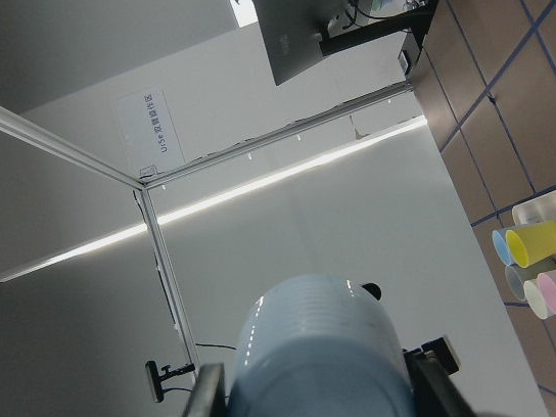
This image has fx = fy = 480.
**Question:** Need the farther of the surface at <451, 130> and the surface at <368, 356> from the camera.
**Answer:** the surface at <451, 130>

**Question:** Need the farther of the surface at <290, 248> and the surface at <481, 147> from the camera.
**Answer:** the surface at <290, 248>

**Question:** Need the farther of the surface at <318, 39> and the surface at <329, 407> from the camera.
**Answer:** the surface at <318, 39>

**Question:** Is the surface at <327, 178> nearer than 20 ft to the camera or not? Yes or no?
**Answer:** yes

